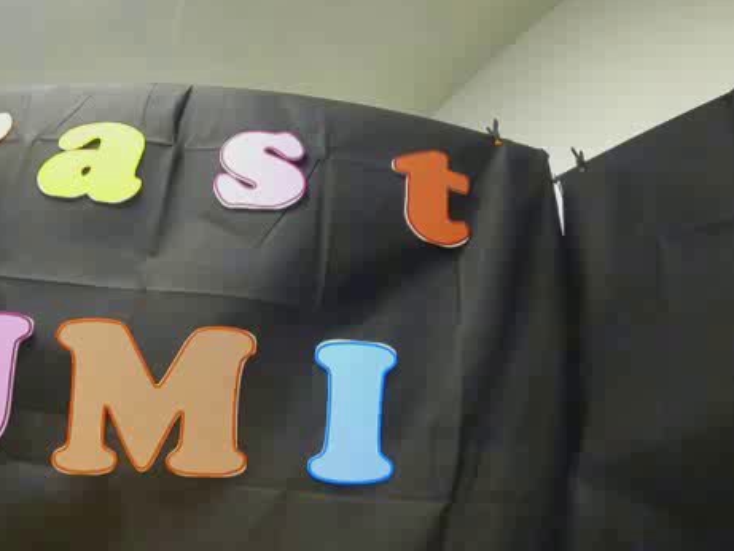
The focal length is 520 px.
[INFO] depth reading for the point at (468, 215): 50.7 inches
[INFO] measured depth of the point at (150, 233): 40.4 inches
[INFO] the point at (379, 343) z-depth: 41.4 inches
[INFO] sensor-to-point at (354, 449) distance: 36.7 inches
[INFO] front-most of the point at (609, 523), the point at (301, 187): the point at (609, 523)
